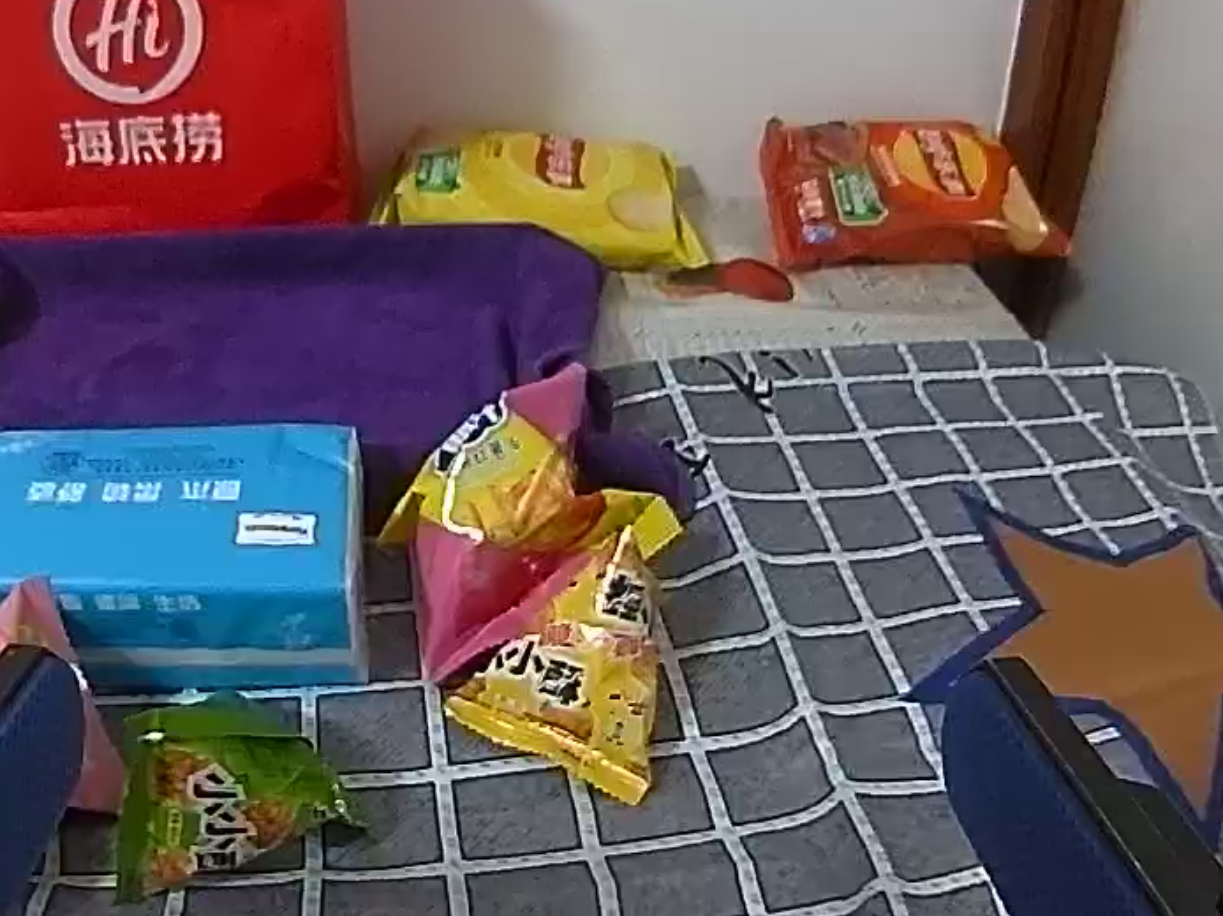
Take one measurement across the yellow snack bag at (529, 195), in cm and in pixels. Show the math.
True size: about 16.7 cm
Opposite edges: (393, 181), (680, 211)
Size in the image = sqrt((680 - 393)^2 + (211 - 181)^2) = 289 px
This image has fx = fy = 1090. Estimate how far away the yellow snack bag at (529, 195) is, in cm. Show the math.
Depth = focal length * true size / size in the image = 1090 * 16.7 / 289 = 63.0 cm
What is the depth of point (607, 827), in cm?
31.4
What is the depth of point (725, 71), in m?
0.681
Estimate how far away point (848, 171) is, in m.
0.645
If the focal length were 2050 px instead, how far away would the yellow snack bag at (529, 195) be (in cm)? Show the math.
Depth = focal length * true size / size in the image = 2050 * 16.7 / 289 = 118.5 cm
